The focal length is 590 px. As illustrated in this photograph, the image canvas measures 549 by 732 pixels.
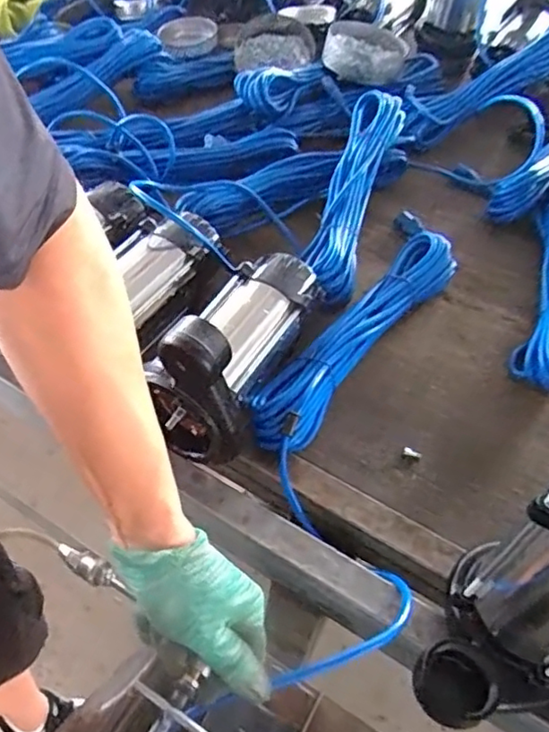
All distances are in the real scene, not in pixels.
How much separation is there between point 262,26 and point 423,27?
0.308 m

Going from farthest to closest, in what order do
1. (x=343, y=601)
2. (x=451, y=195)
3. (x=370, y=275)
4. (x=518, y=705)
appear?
(x=451, y=195) > (x=370, y=275) > (x=343, y=601) > (x=518, y=705)

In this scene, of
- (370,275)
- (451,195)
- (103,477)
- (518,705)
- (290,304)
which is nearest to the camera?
(103,477)

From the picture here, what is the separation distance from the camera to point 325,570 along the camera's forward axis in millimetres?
525

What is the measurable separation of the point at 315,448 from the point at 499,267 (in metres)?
0.410

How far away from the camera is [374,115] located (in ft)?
2.859

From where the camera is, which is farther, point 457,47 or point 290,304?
point 457,47

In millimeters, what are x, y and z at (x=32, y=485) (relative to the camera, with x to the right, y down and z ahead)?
(-628, 311, 1467)

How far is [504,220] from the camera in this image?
89.9cm

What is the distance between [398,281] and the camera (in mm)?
718

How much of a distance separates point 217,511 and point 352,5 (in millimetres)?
1102

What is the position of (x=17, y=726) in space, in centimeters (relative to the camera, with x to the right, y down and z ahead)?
(-44.0, 61.8, 95.5)

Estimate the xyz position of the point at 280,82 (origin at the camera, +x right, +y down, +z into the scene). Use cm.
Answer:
(0.6, -46.3, 99.3)

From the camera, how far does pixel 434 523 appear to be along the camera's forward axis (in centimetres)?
57.3

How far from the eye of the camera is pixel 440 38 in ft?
3.867

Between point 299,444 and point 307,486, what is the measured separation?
4.3 centimetres

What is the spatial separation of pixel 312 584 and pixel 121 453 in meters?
0.243

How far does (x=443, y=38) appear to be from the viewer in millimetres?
1180

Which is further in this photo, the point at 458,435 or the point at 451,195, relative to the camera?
the point at 451,195

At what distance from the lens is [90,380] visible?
0.368m

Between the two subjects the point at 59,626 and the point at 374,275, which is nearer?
the point at 374,275

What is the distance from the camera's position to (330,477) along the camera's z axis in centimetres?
59.3

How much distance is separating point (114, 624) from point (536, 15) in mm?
1461
